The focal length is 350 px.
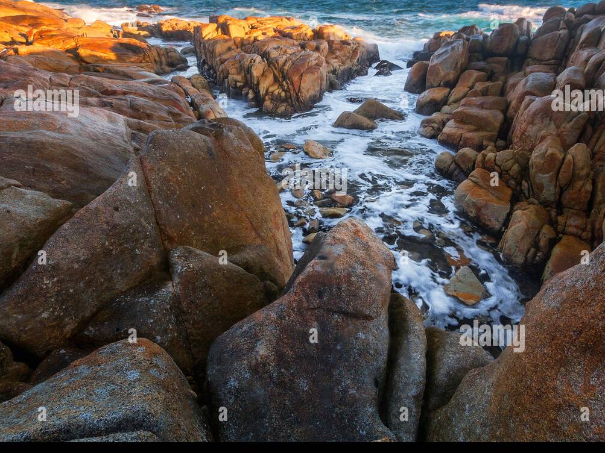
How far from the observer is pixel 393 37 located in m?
48.2

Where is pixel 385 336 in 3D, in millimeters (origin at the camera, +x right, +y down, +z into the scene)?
(1335, 1754, 5649)

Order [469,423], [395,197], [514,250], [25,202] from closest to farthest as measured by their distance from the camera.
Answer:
[469,423] < [25,202] < [514,250] < [395,197]

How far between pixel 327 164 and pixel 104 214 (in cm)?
1412

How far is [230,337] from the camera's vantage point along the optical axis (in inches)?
208

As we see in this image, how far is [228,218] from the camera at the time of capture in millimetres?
7456

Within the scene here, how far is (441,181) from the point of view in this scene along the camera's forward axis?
16735mm

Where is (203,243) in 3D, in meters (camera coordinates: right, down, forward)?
(-1.93, 0.32, 6.93)

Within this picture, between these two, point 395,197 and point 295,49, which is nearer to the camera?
point 395,197

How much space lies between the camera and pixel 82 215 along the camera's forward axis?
560 cm

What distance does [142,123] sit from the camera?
1099 centimetres

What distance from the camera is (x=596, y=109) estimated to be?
1322cm

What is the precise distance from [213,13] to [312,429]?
8891 centimetres

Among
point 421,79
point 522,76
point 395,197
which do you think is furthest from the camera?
point 421,79

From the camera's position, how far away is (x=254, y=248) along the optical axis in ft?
24.4

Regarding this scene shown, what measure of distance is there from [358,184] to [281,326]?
1251 centimetres

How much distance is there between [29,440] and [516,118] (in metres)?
19.5

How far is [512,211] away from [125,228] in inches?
519

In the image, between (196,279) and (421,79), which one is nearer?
(196,279)

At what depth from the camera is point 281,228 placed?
8803 millimetres

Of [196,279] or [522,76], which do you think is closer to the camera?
[196,279]

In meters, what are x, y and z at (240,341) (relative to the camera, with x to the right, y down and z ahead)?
(-0.88, 1.65, 5.16)

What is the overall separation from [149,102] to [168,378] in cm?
1167
